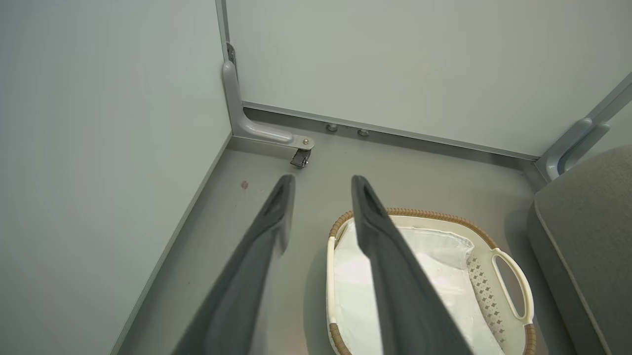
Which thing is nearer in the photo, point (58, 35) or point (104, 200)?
point (58, 35)

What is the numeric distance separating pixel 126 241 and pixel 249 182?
1.049 feet

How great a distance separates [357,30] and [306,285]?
54.0 cm

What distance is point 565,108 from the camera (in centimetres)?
60.0

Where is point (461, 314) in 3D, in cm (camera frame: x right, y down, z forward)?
(24.3, 24.4, 39.4)

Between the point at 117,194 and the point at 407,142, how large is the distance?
751 millimetres

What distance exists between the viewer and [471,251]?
1.407ft

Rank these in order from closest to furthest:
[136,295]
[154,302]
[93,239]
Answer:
[93,239] < [136,295] < [154,302]

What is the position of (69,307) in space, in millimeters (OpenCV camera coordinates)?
(-247, 139, 222)

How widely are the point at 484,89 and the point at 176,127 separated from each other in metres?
0.68

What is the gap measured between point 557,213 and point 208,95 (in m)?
0.73

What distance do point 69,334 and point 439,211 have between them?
2.284 feet

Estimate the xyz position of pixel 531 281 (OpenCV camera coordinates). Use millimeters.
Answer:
(486, 255, 524)

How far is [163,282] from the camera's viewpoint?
42.6 cm

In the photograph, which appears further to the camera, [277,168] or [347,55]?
[277,168]

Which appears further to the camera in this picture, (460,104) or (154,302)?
(460,104)

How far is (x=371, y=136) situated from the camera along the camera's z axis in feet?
2.59

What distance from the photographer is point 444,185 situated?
2.258 ft

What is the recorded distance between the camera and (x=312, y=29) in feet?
1.73

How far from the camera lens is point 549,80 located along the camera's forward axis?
553mm

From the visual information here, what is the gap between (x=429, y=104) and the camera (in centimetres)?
63.4

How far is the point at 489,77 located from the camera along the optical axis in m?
0.57

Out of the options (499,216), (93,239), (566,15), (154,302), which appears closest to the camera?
(93,239)
